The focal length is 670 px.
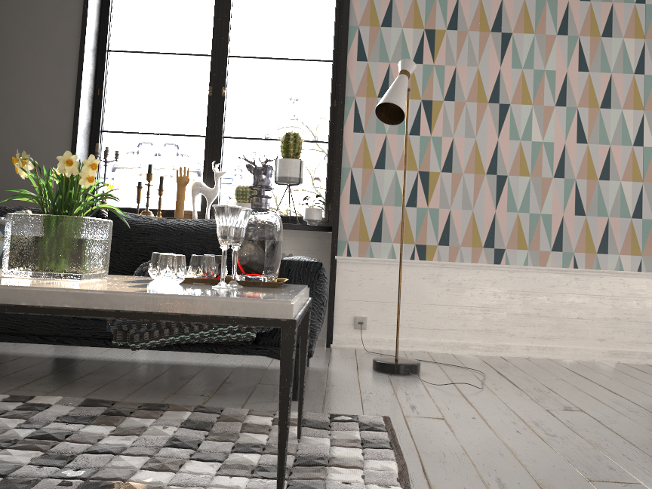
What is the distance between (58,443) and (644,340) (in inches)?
147

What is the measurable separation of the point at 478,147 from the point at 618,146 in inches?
37.0

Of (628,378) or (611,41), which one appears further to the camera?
(611,41)

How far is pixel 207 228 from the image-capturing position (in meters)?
3.39

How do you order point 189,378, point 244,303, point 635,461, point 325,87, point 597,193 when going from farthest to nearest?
point 325,87
point 597,193
point 189,378
point 635,461
point 244,303

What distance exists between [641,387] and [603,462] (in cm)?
157

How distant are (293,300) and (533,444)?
1.21m

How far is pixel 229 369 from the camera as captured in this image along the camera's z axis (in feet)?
11.3

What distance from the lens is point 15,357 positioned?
3.49 metres

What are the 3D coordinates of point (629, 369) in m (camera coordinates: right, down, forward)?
(1.86, 0.76, 4.13)

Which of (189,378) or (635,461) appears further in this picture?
(189,378)

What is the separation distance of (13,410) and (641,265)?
12.5 ft

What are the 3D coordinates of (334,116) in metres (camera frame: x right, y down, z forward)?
(0.06, -0.91, 4.68)

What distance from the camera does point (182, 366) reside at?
3.47m

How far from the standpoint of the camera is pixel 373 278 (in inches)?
175

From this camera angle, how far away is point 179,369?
3.39m

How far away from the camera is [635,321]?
14.5 feet

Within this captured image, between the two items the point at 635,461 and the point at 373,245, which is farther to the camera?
the point at 373,245

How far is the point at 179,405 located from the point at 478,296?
8.05ft

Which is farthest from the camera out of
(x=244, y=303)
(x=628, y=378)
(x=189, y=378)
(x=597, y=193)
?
(x=597, y=193)

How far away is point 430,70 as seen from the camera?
4468mm

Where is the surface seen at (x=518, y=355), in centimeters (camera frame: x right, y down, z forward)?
(126, 72, 440)

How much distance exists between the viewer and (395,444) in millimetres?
2209
